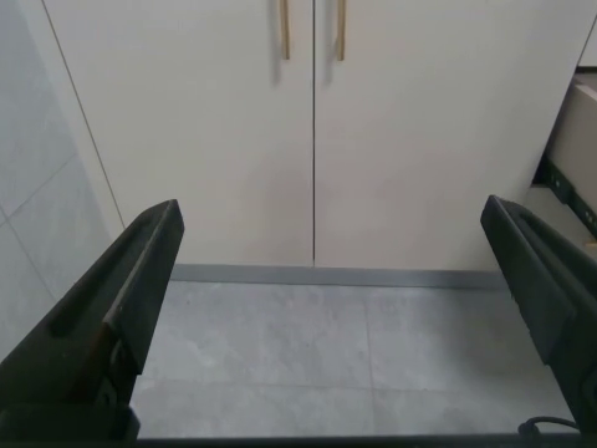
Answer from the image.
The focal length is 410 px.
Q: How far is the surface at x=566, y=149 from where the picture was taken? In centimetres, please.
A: 69.0 centimetres.
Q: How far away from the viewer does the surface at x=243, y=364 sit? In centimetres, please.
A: 90.5 centimetres.
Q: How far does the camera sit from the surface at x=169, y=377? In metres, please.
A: 0.884 metres.
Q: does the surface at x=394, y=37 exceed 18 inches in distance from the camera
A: Yes.
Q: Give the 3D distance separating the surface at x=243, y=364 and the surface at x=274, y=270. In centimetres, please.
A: 24.5 centimetres.
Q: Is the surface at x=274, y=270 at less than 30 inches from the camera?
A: No.
